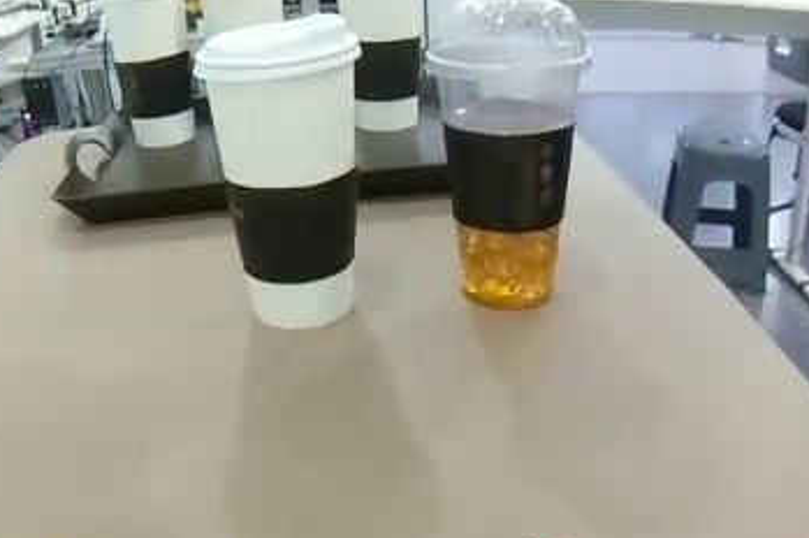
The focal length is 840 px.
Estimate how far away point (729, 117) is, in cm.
372.9
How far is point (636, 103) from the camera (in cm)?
398.2
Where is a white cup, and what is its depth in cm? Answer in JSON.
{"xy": [281, 80], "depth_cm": 40.4}
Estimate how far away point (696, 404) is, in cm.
38.9
